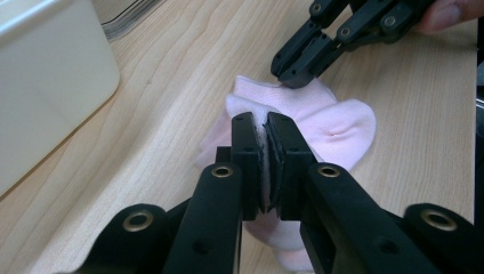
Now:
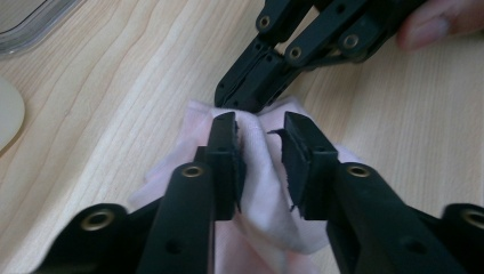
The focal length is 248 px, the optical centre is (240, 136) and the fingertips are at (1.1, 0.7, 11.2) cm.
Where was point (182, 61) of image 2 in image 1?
[235, 50]
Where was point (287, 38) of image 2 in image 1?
[328, 24]
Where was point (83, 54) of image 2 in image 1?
[159, 42]
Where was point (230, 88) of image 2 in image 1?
[286, 59]
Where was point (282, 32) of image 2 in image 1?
[327, 18]
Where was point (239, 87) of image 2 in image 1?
[297, 58]
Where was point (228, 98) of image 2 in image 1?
[287, 68]
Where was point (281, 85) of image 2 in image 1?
[330, 59]
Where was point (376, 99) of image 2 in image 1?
[386, 88]
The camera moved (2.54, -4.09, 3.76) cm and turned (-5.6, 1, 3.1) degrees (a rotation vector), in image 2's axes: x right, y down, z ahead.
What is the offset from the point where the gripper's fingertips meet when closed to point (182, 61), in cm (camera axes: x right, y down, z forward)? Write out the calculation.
Same point in image 1: (235, 50)
Lens distortion: small
Corrected for the turn = (235, 50) rotated by (5.6, -1, -3.1) degrees = (225, 22)
Disparity in x = 225 - 182 = 43 px
Pixels from centre = 225 - 240 = -15 px
Depth = (focal length × move right - pixels from centre × move ahead) / disparity = (248 × 2.54 - (-15) × 3.76) / 43 = (629.92 - (-56.4)) / 43 = 686.32 / 43 = 16.0 cm
Right of the camera = (x - centre x) × depth / focal length = (182 - 240) × 16.0 / 248 = -3.7 cm
Down from the camera = (y - centre y) × depth / focal length = (61 - 136) × 16.0 / 248 = -4.8 cm
Offset = (right, down, depth) - fingertips = (-3.7, -4.8, 16.0) - (1.1, 0.7, 11.2) = (-4.8, -5.5, 4.8) cm
Between the fingers? no
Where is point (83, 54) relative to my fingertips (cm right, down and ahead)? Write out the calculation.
Same point in image 1: (159, 42)
Lens distortion: small
Corrected for the turn = (159, 42) rotated by (5.6, -1, -3.1) degrees = (145, 17)
Disparity in x = 145 - 83 = 62 px
Pixels from centre = 145 - 240 = -95 px
Depth = (focal length × move right - pixels from centre × move ahead) / disparity = (248 × 2.54 - (-95) × 3.76) / 62 = (629.92 - (-357.2)) / 62 = 987.12 / 62 = 15.9 cm
Right of the camera = (x - centre x) × depth / focal length = (83 - 240) × 15.9 / 248 = -10.1 cm
Down from the camera = (y - centre y) × depth / focal length = (54 - 136) × 15.9 / 248 = -5.3 cm
Offset = (right, down, depth) - fingertips = (-10.1, -5.3, 15.9) - (1.1, 0.7, 11.2) = (-11.2, -6.0, 4.7) cm
Between the fingers? no
